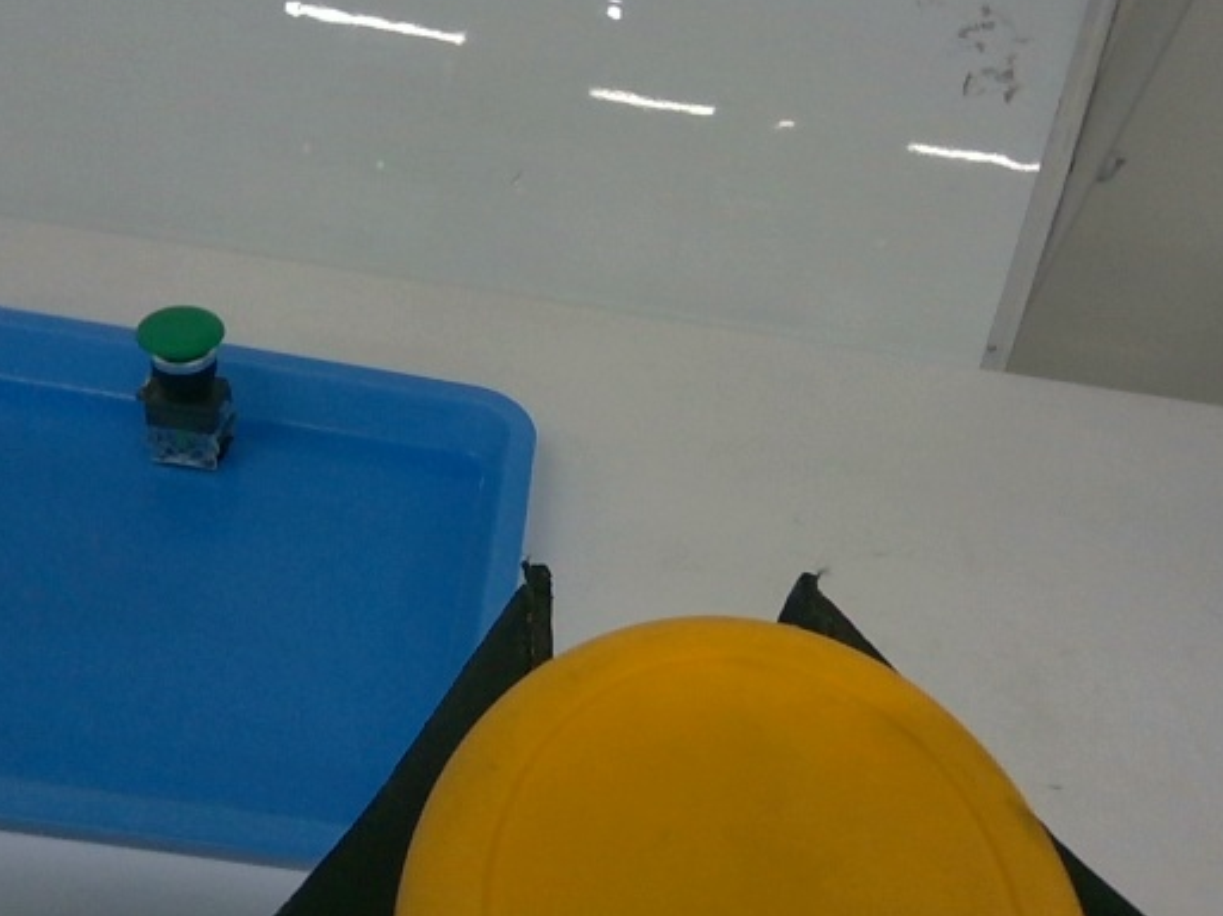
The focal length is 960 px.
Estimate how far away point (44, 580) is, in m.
0.407
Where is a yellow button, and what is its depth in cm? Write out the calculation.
Location: (737, 797)
Opposite edges: (437, 785), (1014, 785)
Size in the image = 1014 − 437 = 577 px
Physical size ≈ 4.0 cm
Depth = focal length × physical size ÷ size in the image = 960 × 4.0 ÷ 577 = 6.7 cm
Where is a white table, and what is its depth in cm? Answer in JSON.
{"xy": [868, 502], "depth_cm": 54.7}
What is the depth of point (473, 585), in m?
0.430
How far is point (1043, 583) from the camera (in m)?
0.519
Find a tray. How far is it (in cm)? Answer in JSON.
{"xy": [394, 599], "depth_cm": 42.8}
